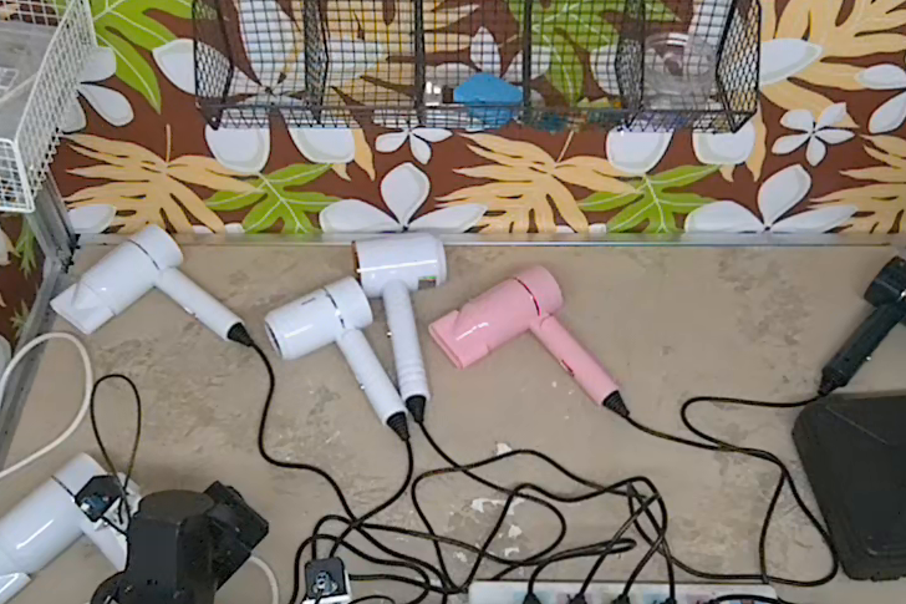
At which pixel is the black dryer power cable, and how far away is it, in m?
(818, 395), 1.072 m
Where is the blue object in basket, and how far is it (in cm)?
(493, 101), 95.7 cm
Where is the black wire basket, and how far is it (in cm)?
(565, 30), 99.9 cm
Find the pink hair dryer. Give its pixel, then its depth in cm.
(524, 303), 109.3 cm
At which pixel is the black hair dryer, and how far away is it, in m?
(900, 288), 1.112 m
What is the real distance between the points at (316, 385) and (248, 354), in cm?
9.8
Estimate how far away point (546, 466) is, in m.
1.01
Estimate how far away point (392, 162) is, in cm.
118.6
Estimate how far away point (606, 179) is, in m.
1.19
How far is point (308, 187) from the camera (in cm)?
120.2
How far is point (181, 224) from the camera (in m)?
1.26
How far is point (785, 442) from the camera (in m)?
1.03
